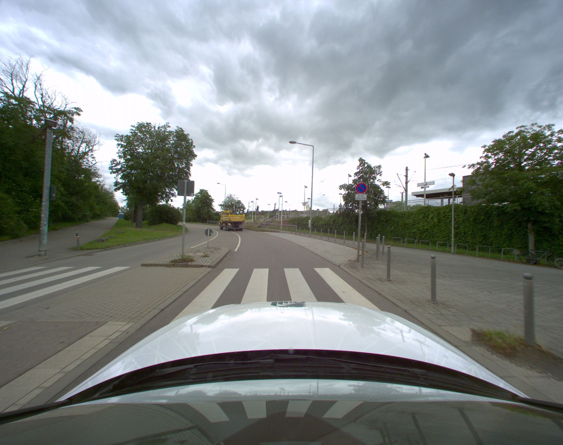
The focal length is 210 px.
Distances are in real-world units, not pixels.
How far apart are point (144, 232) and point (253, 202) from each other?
2890cm

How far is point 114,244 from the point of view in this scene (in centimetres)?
1246

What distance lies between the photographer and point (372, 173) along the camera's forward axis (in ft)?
73.4

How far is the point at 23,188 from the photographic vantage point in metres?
17.6

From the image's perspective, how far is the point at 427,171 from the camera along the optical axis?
71.7 feet

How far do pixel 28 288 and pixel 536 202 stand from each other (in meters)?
21.6

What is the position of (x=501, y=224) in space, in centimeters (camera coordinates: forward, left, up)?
(1636, -1679, -29)

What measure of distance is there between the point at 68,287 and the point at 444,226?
24.5 meters

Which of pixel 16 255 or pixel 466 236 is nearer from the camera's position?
pixel 16 255

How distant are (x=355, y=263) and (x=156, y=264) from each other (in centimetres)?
698

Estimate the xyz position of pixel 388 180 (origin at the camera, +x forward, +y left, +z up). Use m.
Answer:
(23.18, -11.32, 4.40)

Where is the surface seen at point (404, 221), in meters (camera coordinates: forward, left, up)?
(22.35, -12.67, 0.00)

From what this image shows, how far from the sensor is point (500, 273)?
7588mm

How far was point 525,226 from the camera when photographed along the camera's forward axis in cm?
1519

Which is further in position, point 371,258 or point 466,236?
point 466,236

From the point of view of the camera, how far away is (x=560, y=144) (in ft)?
43.5

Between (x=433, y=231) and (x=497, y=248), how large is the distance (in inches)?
179

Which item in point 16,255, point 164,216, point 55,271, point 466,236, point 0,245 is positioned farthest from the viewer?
point 164,216

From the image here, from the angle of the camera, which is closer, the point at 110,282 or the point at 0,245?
the point at 110,282

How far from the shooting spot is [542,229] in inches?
549

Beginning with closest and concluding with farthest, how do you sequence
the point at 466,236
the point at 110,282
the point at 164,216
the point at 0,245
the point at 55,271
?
1. the point at 110,282
2. the point at 55,271
3. the point at 0,245
4. the point at 466,236
5. the point at 164,216

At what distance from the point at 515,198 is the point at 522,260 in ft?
13.1

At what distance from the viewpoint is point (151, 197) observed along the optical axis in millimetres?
28141
